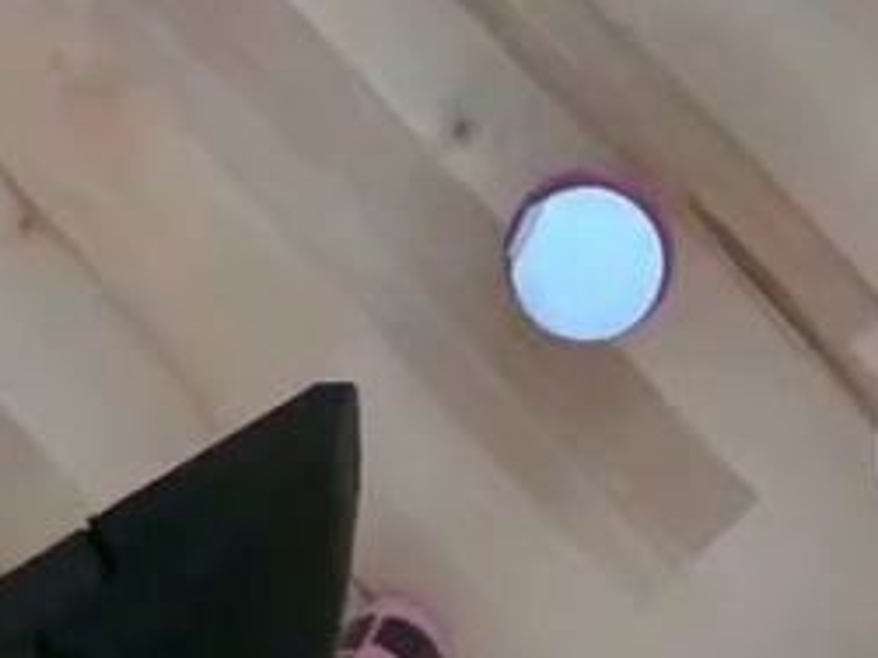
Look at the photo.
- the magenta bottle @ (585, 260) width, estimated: 2.9 centimeters
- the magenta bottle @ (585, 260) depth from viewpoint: 19.9 centimeters
